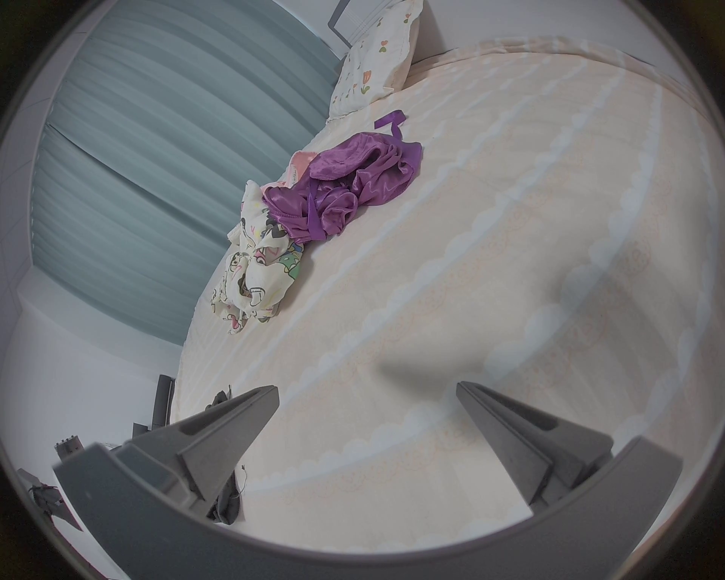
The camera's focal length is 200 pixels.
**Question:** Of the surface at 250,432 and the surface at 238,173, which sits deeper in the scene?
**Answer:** Of the surface at 250,432 and the surface at 238,173, the one with the larger depth is the surface at 238,173.

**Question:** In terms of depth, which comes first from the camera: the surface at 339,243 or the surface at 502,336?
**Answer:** Out of the surface at 339,243 and the surface at 502,336, closest to the camera is the surface at 502,336.

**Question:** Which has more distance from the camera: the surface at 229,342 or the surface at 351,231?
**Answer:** Between the surface at 351,231 and the surface at 229,342, the more distant from the lens is the surface at 229,342.

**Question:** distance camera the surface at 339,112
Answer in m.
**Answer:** The distance from the camera to the surface at 339,112 is 0.679 m.

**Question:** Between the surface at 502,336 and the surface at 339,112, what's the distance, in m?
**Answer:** The distance of the surface at 502,336 from the surface at 339,112 is about 1.016 m.

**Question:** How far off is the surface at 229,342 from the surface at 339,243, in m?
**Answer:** The real-world distance between the surface at 339,243 and the surface at 229,342 is approximately 0.334 m.

